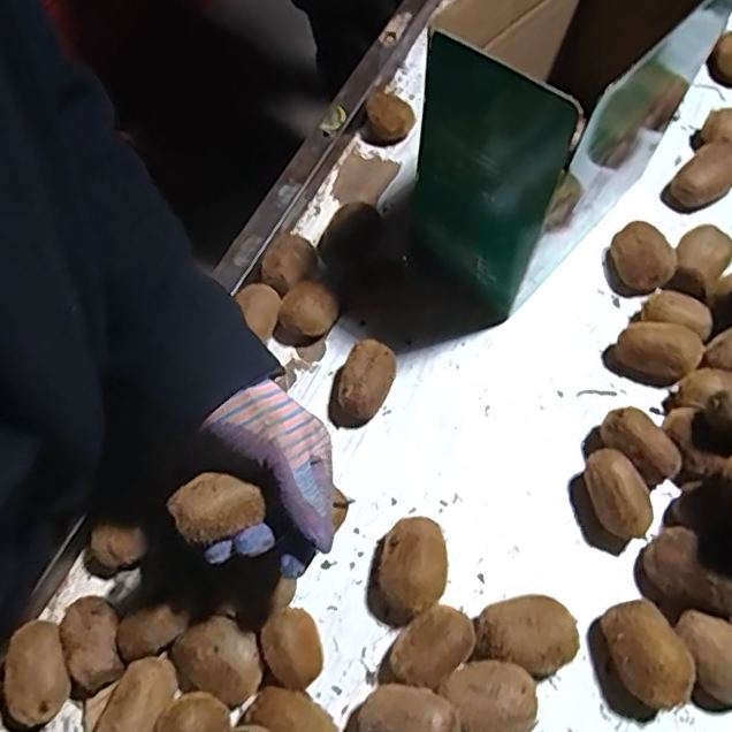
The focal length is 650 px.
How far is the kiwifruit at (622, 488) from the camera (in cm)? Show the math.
Edge pixels: (604, 448), (634, 539)
Real size ≈ 7.3 cm
Size in the image = √((634 - 604)² + (539 - 448)²) = 96 px
Depth = focal length · real size / size in the image = 650 · 7.3 / 96 = 49.4 cm
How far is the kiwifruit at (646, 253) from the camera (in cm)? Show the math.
Edge pixels: (619, 230), (664, 285)
Real size ≈ 6.6 cm
Size in the image = √((664 - 619)² + (285 - 230)²) = 71 px
Depth = focal length · real size / size in the image = 650 · 6.6 / 71 = 60.4 cm
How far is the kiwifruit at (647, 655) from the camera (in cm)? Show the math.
Edge pixels: (620, 603), (676, 707)
Real size ≈ 8.0 cm
Size in the image = √((676 - 620)² + (707 - 603)²) = 118 px
Depth = focal length · real size / size in the image = 650 · 8.0 / 118 = 44.1 cm
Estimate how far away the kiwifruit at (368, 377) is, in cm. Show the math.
Edge pixels: (384, 344), (340, 425)
Real size ≈ 7.9 cm
Size in the image = √((384 - 340)² + (425 - 344)²) = 92 px
Depth = focal length · real size / size in the image = 650 · 7.9 / 92 = 55.8 cm
